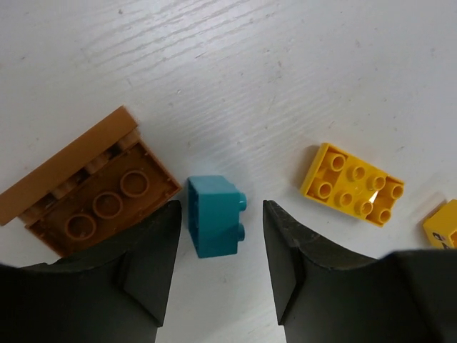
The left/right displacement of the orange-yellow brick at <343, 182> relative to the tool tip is 6.9 cm to the right.
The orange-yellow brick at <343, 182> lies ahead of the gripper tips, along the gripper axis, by 1.3 cm.
